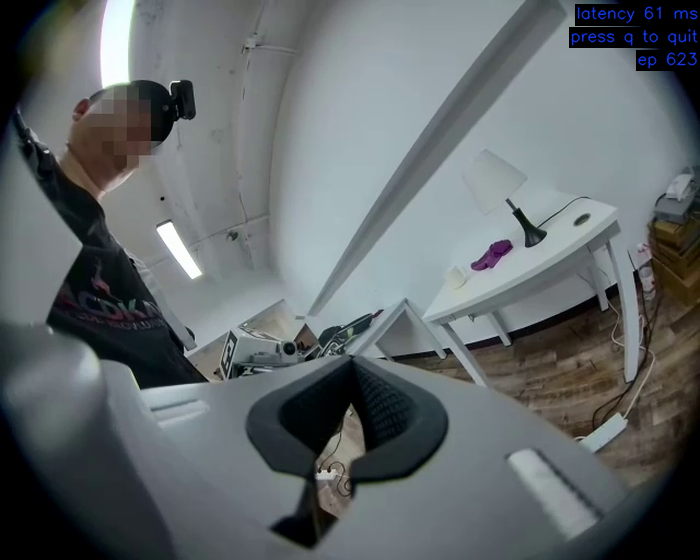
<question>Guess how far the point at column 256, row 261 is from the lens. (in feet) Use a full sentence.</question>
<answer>The distance between the lens and the point at column 256, row 261 is 11.1 feet.</answer>
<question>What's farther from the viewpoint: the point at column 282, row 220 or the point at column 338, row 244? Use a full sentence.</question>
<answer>In terms of distance to the camera, between the point at column 282, row 220 and the point at column 338, row 244 the larger belongs to the point at column 282, row 220.</answer>
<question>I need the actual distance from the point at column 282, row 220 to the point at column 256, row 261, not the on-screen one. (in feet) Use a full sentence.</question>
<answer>The distance separating the point at column 282, row 220 and the point at column 256, row 261 is roughly 5.5 feet.</answer>
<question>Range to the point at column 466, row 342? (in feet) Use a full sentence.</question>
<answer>Along the camera's viewing axis, the point at column 466, row 342 is 4.0 feet out.</answer>
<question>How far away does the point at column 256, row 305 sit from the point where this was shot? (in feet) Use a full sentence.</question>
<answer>Seen from the camera, the point at column 256, row 305 lies at a depth of 10.6 feet.</answer>
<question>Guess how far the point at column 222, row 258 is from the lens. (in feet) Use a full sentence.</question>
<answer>The distance between the lens and the point at column 222, row 258 is 8.9 feet.</answer>
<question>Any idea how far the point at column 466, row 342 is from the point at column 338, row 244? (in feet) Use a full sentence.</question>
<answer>The straight-line distance between the point at column 466, row 342 and the point at column 338, row 244 is 4.9 feet.</answer>
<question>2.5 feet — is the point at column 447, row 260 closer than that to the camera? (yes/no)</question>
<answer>No</answer>
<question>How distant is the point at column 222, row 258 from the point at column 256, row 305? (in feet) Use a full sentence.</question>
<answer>The point at column 222, row 258 lies at a distance from the point at column 256, row 305 of about 3.9 feet.</answer>
